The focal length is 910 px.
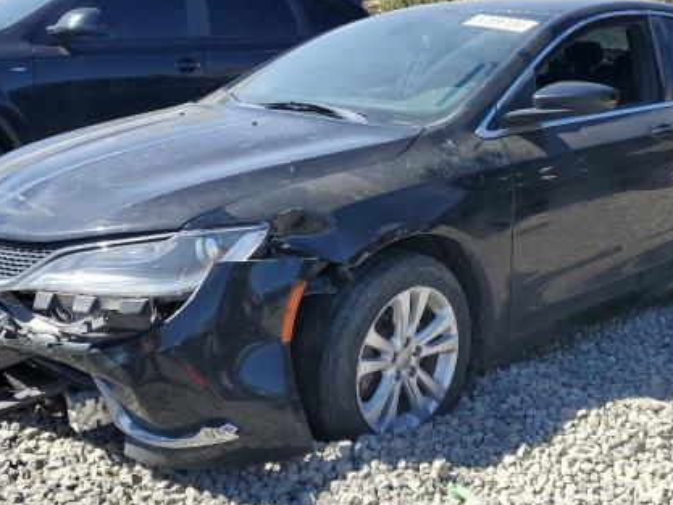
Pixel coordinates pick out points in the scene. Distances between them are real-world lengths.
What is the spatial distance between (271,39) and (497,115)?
12.0 feet

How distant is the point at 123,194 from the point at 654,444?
6.91ft

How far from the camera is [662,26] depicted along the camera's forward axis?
4602 millimetres

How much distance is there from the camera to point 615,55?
450cm

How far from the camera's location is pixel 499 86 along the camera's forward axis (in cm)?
377

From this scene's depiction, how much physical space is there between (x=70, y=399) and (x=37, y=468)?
0.30 metres

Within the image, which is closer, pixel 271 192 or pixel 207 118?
pixel 271 192

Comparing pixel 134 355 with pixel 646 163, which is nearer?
pixel 134 355

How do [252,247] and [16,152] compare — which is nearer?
[252,247]

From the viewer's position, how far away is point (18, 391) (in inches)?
128

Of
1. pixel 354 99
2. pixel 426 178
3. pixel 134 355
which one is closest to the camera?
pixel 134 355

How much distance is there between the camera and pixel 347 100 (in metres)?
4.01

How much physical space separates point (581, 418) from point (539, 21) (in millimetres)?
1808

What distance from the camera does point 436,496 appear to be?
2948mm

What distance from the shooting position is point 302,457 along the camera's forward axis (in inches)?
122

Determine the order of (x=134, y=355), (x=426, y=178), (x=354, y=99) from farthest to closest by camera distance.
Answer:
(x=354, y=99)
(x=426, y=178)
(x=134, y=355)

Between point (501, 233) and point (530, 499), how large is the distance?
1.08 metres

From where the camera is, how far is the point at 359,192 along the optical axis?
322 centimetres

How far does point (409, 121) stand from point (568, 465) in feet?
4.80

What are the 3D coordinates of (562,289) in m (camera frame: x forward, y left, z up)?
(3.93, -0.98, -0.16)

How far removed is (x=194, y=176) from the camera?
3200mm

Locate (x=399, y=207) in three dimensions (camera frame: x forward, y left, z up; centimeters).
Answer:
(327, -23, 16)

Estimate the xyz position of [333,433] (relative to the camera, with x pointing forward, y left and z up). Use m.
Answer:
(3.18, 0.01, -0.62)
